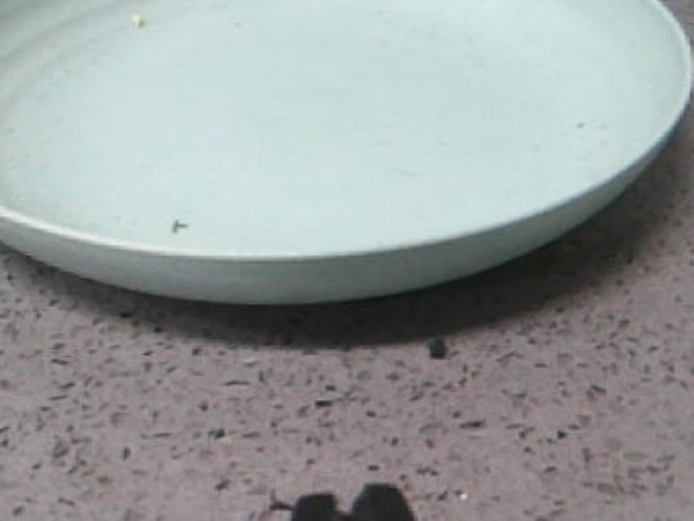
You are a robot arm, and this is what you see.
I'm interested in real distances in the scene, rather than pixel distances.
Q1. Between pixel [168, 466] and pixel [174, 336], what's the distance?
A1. About 36 millimeters.

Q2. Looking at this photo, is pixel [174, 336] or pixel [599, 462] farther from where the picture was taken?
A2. Pixel [174, 336].

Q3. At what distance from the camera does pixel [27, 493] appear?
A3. About 175 millimeters.

